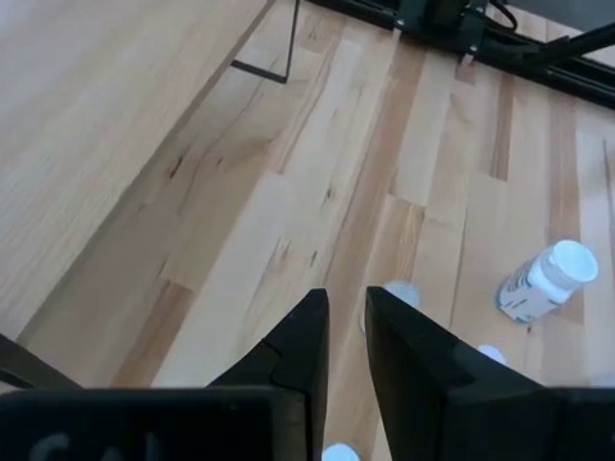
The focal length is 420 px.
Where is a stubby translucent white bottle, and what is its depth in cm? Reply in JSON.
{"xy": [541, 286], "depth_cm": 34.6}
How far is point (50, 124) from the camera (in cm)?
23.9
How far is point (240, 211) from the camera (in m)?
0.41
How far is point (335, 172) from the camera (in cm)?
44.9
